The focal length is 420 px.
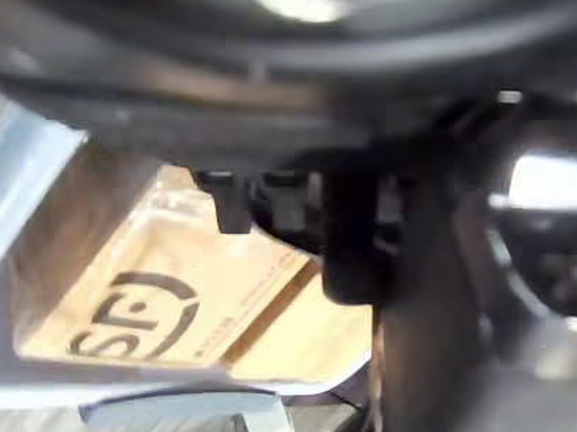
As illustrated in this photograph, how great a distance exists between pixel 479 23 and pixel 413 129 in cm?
1.3

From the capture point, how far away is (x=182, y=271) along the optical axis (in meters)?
0.25

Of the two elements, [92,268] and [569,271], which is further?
[92,268]

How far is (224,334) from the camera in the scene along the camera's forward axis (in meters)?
0.31

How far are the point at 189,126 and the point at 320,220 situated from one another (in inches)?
2.19

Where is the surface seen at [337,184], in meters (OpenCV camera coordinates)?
(0.011, -0.007, 0.093)

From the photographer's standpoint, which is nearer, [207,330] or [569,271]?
[569,271]

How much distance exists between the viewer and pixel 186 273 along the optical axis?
0.26m

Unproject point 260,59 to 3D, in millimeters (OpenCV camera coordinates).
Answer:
(-3, -16, 47)

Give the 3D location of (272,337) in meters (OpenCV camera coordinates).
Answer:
(-0.013, 0.095, 0.326)

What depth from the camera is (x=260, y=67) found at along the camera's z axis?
4.7 centimetres

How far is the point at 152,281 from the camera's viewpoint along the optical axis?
9.79 inches

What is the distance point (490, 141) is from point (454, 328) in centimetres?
2.4

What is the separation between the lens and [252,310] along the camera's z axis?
30.4cm

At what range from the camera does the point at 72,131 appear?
209 mm

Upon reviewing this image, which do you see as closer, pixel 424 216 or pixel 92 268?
pixel 424 216

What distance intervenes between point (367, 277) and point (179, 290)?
17.8 centimetres

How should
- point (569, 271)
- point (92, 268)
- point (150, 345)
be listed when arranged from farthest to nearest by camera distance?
point (150, 345) → point (92, 268) → point (569, 271)

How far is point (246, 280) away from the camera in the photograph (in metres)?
0.28

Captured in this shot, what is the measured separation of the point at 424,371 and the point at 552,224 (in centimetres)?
3.0

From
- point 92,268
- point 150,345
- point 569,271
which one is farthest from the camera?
point 150,345

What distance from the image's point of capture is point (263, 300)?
0.30 metres
